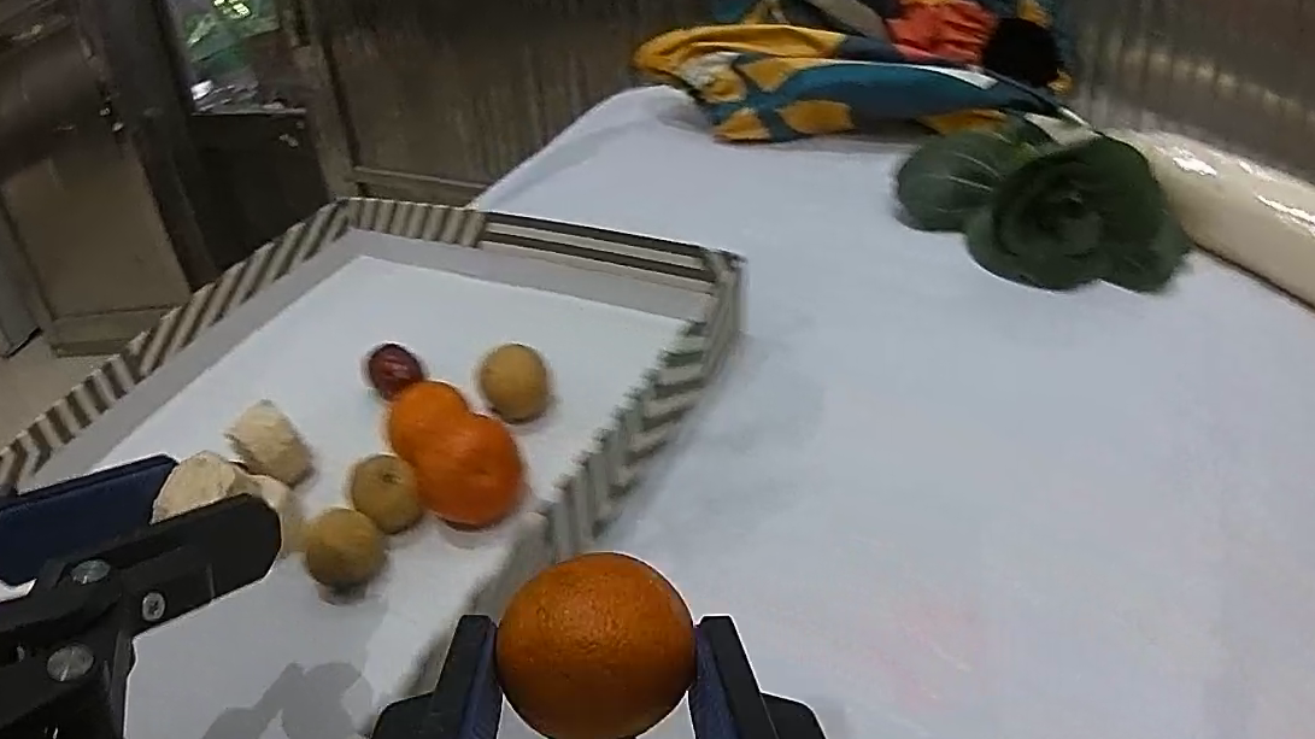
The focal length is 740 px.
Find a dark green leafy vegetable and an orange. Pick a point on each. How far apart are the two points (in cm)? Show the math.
Dark green leafy vegetable: at (1058, 212), depth ≈ 31.4 cm
Orange: at (594, 646), depth ≈ 10.7 cm
Offset in the image plane ≈ 29.0 cm
Depth offset = 31.4 - 10.7 = 20.7 cm
Total distance = √(offset in the image plane² + depth offset²) = √(29.0² + 20.7²) = 35.6 cm
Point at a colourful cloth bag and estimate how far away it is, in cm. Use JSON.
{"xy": [878, 50], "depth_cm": 41.3}
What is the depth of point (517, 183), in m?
0.458
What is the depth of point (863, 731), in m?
0.170
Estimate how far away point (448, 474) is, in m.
0.219
